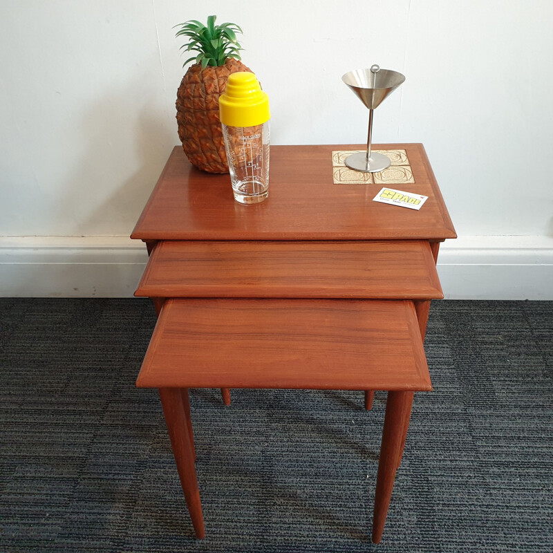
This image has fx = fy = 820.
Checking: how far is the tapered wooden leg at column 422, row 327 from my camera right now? 4.6 feet
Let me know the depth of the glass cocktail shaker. 4.7 feet
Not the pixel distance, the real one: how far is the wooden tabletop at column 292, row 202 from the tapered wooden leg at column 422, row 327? 1.0 feet
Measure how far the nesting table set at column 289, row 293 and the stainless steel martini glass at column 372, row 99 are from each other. 1.3 feet
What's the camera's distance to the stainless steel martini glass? 4.8 feet
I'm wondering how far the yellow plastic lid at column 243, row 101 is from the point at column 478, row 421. 2.6 feet
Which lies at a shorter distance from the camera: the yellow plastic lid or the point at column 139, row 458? the yellow plastic lid
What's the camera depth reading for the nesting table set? 4.2 feet
